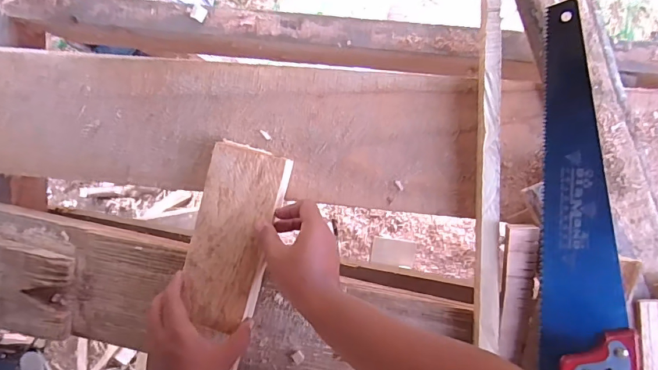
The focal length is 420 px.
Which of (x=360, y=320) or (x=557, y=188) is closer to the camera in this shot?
(x=360, y=320)

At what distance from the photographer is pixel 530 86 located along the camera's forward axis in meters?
0.493

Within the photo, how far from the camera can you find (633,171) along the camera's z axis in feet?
1.480

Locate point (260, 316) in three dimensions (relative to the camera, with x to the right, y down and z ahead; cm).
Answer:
(-8.9, 17.6, 55.4)

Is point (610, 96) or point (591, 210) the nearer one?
point (591, 210)

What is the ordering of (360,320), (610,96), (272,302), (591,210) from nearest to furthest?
(360,320)
(591,210)
(610,96)
(272,302)

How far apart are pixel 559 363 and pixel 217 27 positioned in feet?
1.906

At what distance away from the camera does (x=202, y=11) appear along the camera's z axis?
57.9 cm

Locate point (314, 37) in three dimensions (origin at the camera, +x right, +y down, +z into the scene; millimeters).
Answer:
(-17, -191, 556)

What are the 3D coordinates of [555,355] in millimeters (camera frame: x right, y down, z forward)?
(241, 182, 419)

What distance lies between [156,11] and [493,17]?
1.435ft

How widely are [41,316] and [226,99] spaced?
39.2 centimetres

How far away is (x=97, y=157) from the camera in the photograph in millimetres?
592

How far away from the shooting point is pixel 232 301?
51.8 cm

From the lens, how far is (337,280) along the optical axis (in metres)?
0.467

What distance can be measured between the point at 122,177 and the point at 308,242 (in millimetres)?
300

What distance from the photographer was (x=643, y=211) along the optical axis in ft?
1.477

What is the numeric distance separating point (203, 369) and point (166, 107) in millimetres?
332

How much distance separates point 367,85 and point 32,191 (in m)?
0.549

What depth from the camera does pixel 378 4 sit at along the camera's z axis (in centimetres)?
182.3

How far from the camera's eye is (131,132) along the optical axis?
578 millimetres

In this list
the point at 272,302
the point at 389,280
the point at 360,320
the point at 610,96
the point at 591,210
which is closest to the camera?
the point at 360,320

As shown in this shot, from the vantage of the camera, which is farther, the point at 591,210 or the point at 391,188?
the point at 391,188
